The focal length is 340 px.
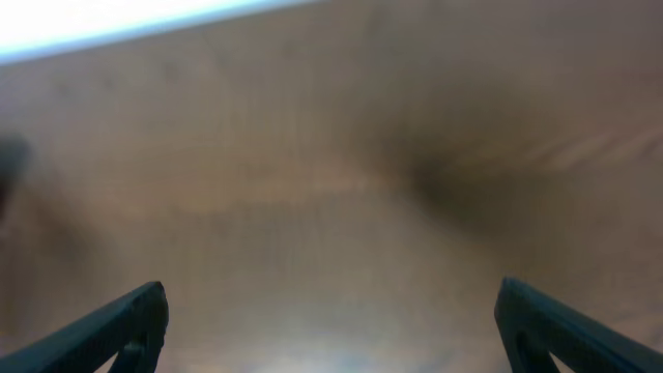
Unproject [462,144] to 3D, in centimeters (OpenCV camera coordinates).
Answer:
(15.7, -4.7, 39.3)

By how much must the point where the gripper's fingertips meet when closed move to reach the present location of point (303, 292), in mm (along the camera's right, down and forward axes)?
(-27, 82, 271)

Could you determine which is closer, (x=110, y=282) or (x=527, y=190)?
(x=527, y=190)

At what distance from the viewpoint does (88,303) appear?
1.328 ft

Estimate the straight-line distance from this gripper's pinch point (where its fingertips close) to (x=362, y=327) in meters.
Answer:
0.274

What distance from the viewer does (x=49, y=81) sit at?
0.558 meters

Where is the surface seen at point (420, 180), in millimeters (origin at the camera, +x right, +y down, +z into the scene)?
(105, -5, 387)

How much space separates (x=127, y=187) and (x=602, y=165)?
57.6 centimetres

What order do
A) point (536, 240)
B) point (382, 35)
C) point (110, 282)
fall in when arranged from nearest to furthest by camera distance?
point (536, 240) → point (110, 282) → point (382, 35)

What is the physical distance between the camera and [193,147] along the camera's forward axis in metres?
0.458

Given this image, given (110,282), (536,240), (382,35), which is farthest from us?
(382,35)

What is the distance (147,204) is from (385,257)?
313 mm

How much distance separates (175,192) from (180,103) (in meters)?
0.140

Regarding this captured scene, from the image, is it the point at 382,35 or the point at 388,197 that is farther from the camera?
the point at 382,35

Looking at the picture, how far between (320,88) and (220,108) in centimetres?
14.5

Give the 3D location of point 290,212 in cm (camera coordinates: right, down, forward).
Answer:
(-4.5, 3.3, 40.0)

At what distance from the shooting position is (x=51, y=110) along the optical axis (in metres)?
0.532

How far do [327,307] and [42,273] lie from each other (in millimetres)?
377

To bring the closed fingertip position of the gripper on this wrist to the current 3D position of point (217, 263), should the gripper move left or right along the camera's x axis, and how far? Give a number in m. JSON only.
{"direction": "left", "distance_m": 0.131}

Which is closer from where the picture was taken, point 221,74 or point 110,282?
point 110,282

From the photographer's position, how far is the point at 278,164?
1.397 ft

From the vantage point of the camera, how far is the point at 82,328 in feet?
0.218

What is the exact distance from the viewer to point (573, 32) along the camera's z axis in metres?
0.419

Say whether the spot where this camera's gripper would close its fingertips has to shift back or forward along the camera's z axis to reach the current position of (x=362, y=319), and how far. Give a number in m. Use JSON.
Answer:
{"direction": "forward", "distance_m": 0.251}

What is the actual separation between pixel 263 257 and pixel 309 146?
14.7cm

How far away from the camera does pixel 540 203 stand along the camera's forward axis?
0.355 meters

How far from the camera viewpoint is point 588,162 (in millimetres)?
362
